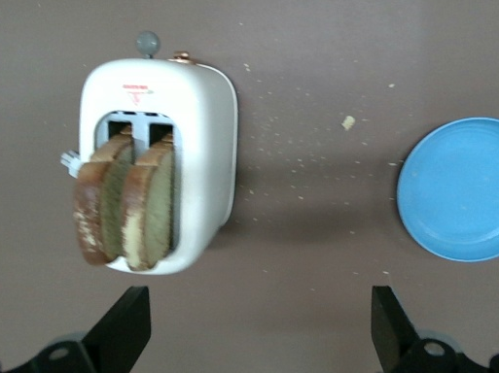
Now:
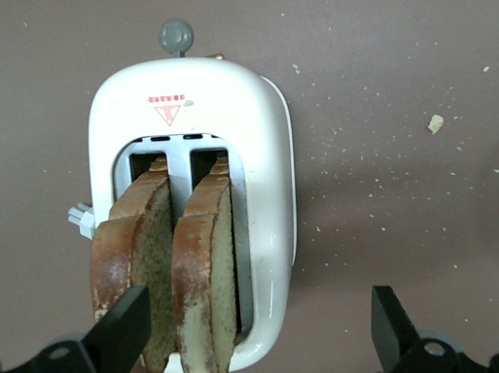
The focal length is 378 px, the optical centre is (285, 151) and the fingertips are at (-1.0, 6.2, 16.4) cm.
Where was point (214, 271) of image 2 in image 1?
[150, 200]
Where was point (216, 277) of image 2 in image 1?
[152, 205]
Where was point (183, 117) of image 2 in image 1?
[145, 100]
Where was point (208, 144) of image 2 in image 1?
[161, 120]
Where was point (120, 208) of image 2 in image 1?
[96, 155]
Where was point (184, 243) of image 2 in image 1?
[131, 180]
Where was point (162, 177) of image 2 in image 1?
[128, 139]
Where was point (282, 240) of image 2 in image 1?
[207, 192]
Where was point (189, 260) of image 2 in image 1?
[133, 190]
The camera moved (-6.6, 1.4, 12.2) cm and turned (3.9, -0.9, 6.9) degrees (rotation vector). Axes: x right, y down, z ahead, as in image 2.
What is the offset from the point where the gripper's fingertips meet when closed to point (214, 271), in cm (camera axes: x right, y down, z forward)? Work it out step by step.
Same point in image 1: (150, 200)
Lens distortion: small
With the camera's turn undone = (150, 200) rotated by (-3.9, 0.9, -6.9) degrees = (163, 242)
Shift in x = 163 - 214 = -51 px
Pixels from centre = 163 - 285 = -122 px
Depth = (focal length * move right - pixels from centre * move ahead) / shift = (378 * (-6.6) - (-122) * 12.2) / (-51) = (-2494.8 - (-1488.4)) / (-51) = -1006.4 / (-51) = 19.7 cm
Right of the camera = (x - centre x) * depth / focal length = (214 - 285) * 19.7 / 378 = -3.7 cm
Down from the camera = (y - centre y) * depth / focal length = (271 - 151) * 19.7 / 378 = 6.3 cm
From the fingertips = (right, down, depth) - fingertips = (-3.7, 6.3, 19.7) - (-1.0, 6.2, 16.4) = (-2.7, 0.1, 3.3) cm
If I closed now, would that point be between the fingertips? no
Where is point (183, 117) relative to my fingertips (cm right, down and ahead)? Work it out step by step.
Same point in image 1: (145, 100)
Lens distortion: small
With the camera's turn undone = (145, 100) rotated by (-3.9, 0.9, -6.9) degrees = (149, 143)
Shift in x = 149 - 183 = -34 px
Pixels from centre = 149 - 285 = -136 px
Depth = (focal length * move right - pixels from centre * move ahead) / shift = (378 * (-6.6) - (-136) * 12.2) / (-34) = (-2494.8 - (-1659.2)) / (-34) = -835.6 / (-34) = 24.6 cm
Right of the camera = (x - centre x) * depth / focal length = (183 - 285) * 24.6 / 378 = -6.6 cm
Down from the camera = (y - centre y) * depth / focal length = (117 - 151) * 24.6 / 378 = -2.2 cm
From the fingertips = (right, down, depth) - fingertips = (-6.6, -2.2, 24.6) - (-1.0, 6.2, 16.4) = (-5.6, -8.4, 8.2) cm
If I closed now, would that point be between the fingertips? no
